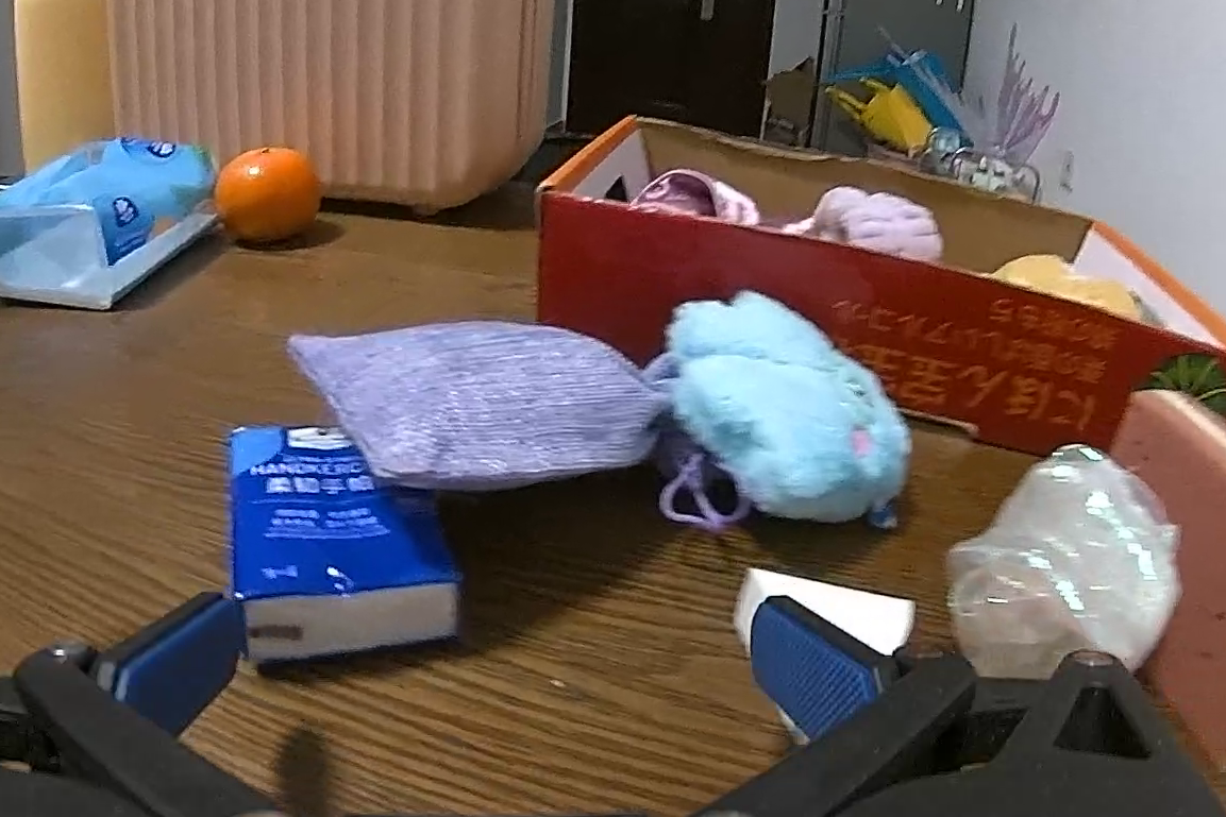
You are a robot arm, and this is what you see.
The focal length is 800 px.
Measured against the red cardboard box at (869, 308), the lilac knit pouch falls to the left in the image.
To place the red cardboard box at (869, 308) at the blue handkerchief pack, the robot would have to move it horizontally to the left in the image.
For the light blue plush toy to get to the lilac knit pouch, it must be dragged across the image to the left.
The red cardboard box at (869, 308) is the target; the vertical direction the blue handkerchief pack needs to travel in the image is up.
